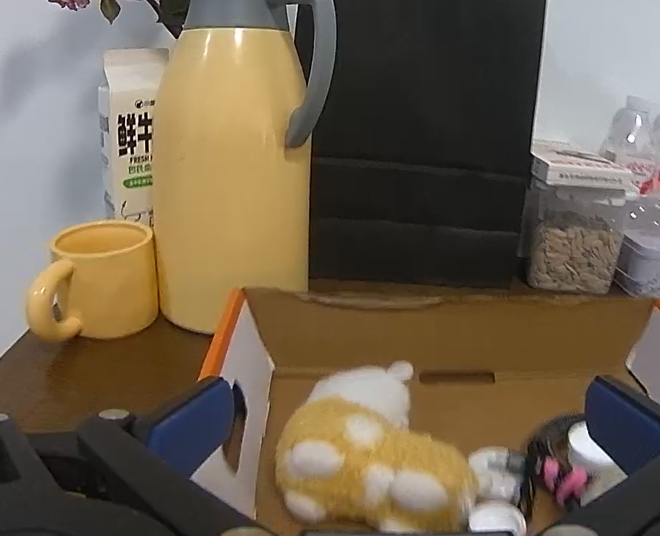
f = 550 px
The distance between the lens and the plush toy seen at x=369, y=454 is 25 centimeters.
Measured point to point, the plush toy seen at x=369, y=454 and the point at x=249, y=312 are 16 centimeters apart.
The point at x=542, y=68 sits 61 centimeters from the camera.
Between the point at x=626, y=135 and the point at x=413, y=520, the one that lies farther from the camera is the point at x=626, y=135.
The camera's distance to the point at x=47, y=262 is greater than its distance to the point at x=175, y=217 by 31 centimeters.
